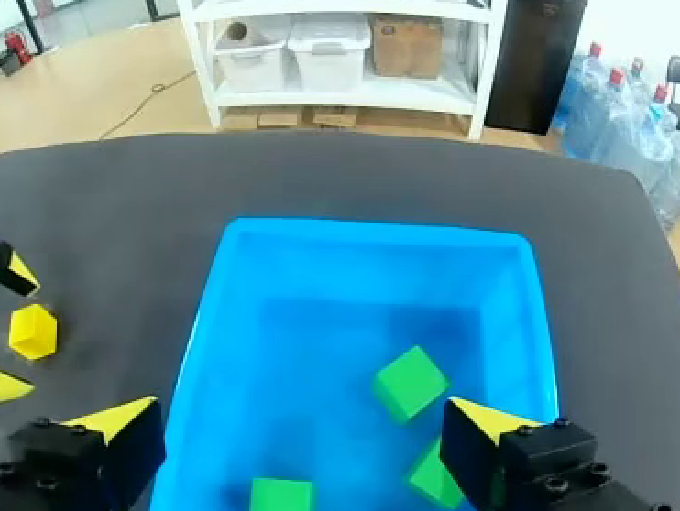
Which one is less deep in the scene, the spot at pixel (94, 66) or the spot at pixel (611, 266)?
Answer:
the spot at pixel (611, 266)
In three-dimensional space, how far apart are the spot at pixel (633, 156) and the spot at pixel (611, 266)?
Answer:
41.9 inches
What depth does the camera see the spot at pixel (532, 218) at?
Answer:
12.0 inches
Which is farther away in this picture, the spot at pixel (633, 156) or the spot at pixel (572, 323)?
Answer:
the spot at pixel (633, 156)
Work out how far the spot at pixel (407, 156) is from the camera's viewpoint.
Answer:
13.7 inches
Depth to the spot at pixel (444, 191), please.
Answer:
12.7 inches
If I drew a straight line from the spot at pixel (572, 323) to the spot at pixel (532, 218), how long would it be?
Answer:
3.9 inches
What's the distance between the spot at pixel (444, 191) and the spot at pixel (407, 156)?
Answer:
2.0 inches
